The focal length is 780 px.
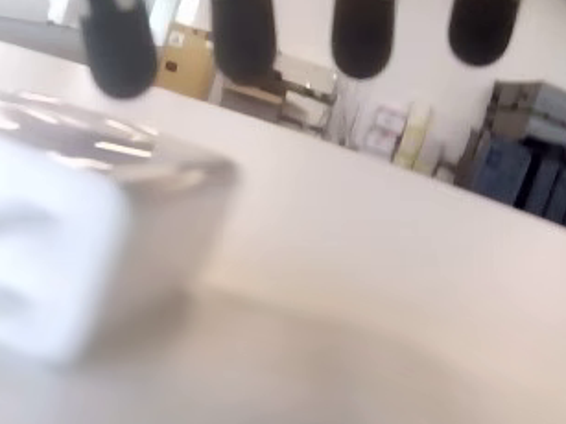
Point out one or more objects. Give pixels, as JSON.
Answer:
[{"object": "boxy white charger", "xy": [0, 236]}]

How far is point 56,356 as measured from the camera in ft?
0.391

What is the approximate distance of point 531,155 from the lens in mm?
4955

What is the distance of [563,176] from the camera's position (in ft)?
15.820

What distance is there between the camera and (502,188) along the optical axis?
498.6cm
